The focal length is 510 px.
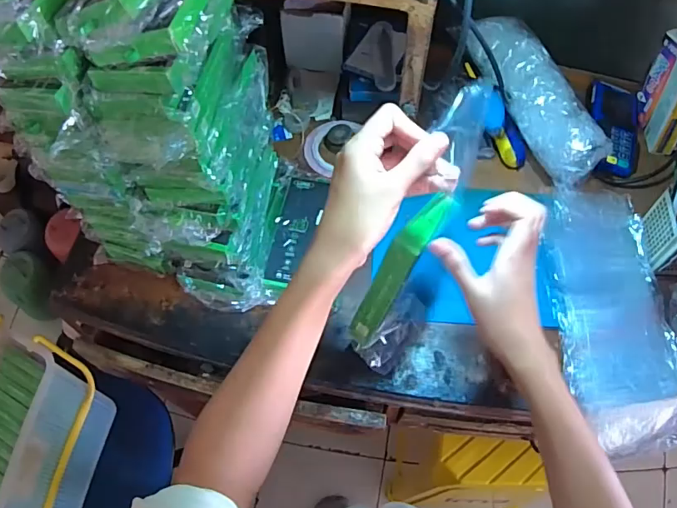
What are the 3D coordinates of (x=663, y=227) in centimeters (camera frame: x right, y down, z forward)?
(41.8, -2.0, 56.6)

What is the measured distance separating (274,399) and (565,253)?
1.477 feet

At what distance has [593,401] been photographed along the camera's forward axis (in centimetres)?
53.6

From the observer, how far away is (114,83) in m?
0.380

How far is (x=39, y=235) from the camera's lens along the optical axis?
4.348 ft

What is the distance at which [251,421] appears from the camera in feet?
1.110

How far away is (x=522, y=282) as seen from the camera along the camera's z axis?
37.4cm

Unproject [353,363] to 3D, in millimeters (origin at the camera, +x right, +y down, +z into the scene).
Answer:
(16, 125, 579)

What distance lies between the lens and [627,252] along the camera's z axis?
629 millimetres

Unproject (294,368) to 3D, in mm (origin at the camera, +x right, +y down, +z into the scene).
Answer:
(-31, 82, 359)

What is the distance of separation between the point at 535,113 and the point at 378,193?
0.391 metres

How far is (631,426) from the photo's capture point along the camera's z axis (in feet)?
1.726

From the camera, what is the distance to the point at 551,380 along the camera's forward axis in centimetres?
35.7

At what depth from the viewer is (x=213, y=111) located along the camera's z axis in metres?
0.470

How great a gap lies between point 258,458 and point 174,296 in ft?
1.039
